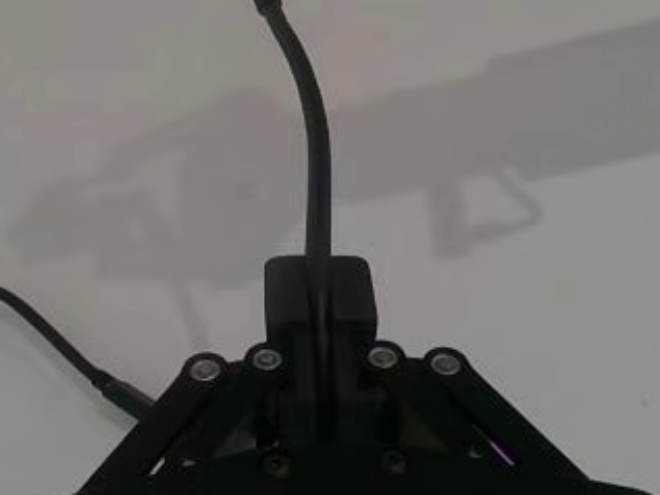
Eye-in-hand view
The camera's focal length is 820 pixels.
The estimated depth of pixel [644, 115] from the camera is 0.335 m.
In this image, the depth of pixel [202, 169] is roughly 0.339 m.
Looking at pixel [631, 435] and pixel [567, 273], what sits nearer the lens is pixel [631, 435].
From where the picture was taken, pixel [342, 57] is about 0.375 m away.
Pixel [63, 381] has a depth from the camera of 0.283 m.
